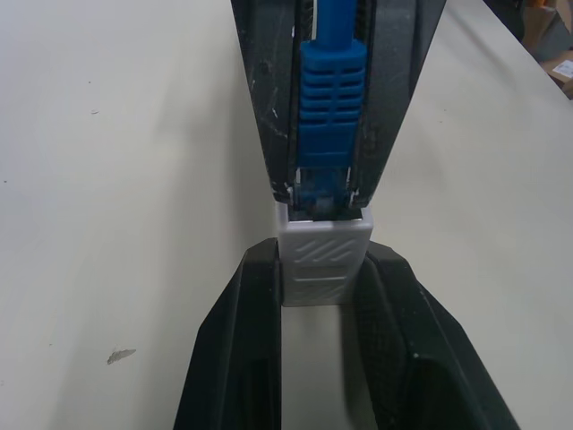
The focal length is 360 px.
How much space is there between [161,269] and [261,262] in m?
0.04

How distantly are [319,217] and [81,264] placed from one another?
74 mm

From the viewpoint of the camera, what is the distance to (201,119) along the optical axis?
14.6 centimetres

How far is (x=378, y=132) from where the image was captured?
0.06 metres

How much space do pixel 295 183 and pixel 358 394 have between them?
0.171 feet

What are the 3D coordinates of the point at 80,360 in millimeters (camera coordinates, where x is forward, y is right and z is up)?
(86, -51, -36)

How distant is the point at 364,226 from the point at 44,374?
84mm

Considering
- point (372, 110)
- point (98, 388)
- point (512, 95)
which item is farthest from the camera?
point (512, 95)

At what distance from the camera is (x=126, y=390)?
0.269ft

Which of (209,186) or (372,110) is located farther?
(209,186)

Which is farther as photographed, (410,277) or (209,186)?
(209,186)

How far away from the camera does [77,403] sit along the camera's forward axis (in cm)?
8.1

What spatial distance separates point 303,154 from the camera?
0.06 m

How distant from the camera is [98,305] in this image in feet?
0.31

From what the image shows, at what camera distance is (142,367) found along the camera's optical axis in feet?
0.28

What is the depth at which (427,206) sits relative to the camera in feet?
0.38

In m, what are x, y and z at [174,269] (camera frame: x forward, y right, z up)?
(0.100, -0.032, -0.015)
